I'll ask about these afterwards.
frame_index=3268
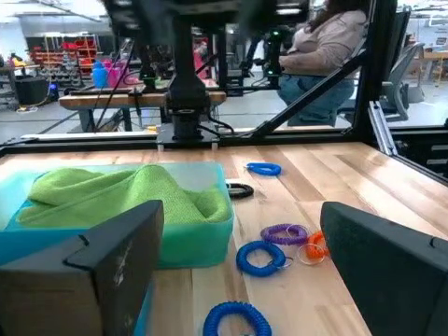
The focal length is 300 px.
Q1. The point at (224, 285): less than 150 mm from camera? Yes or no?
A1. No.

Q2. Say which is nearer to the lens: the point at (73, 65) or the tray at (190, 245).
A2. The tray at (190, 245).

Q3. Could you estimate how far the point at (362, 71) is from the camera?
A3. 670 mm.

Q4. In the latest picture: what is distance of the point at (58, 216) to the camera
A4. 319 mm.

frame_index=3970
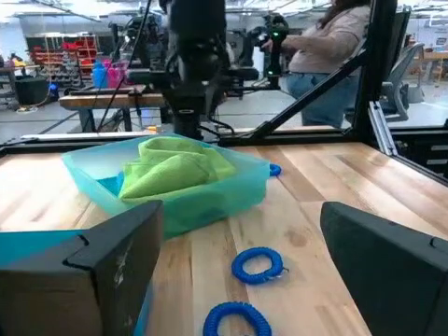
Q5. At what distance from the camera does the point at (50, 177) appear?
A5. 553 mm.

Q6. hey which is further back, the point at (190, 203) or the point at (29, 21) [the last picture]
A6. The point at (29, 21).

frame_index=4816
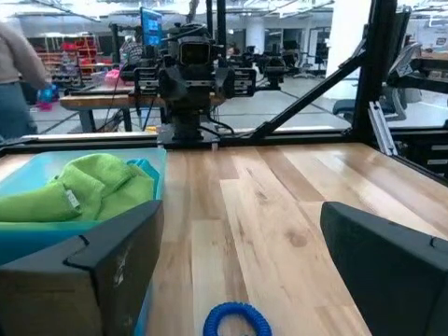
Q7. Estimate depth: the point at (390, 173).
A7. 545 mm.

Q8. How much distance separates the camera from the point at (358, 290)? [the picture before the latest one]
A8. 86 mm.

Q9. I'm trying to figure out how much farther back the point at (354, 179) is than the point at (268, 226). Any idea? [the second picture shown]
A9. 135 mm.

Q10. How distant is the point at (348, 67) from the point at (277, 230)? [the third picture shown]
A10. 455 mm.

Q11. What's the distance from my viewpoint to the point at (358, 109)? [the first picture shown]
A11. 700 mm.

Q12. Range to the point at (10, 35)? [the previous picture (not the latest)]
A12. 3733 mm.

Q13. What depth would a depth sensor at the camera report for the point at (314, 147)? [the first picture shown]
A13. 670 mm.

